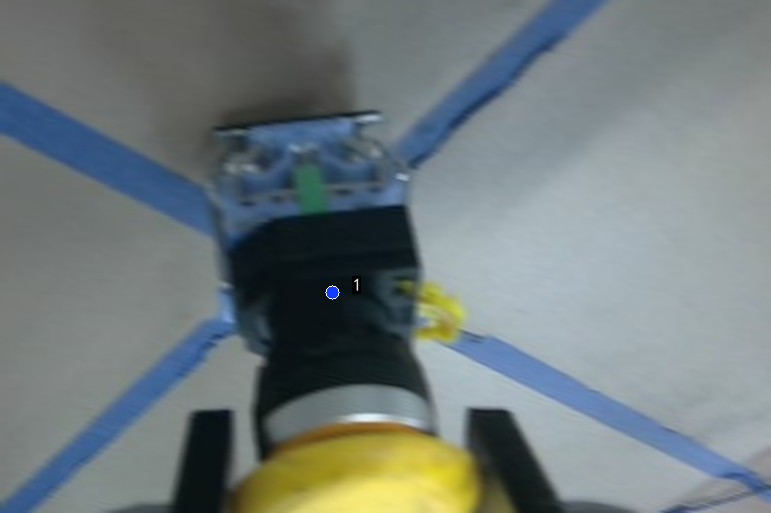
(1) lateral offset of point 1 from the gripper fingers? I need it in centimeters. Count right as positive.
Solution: -0.4
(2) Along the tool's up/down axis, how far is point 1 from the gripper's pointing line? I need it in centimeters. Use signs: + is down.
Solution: -3.0
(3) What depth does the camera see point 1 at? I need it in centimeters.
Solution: 14.8
